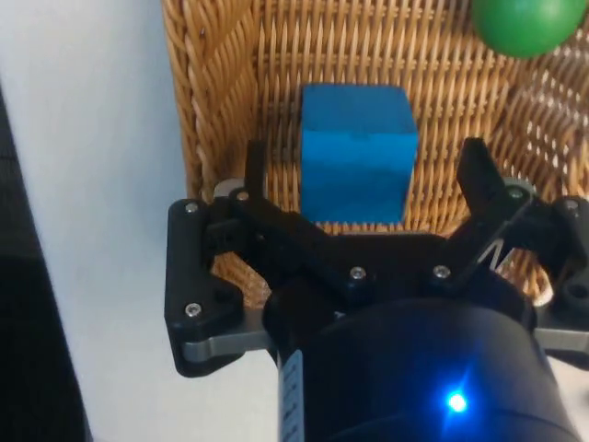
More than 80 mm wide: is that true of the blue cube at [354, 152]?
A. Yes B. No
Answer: B
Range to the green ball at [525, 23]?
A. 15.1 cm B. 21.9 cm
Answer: B
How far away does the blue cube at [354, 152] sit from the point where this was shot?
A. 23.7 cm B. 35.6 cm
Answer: A
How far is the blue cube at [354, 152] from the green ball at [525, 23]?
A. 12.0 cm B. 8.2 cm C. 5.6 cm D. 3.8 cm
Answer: B
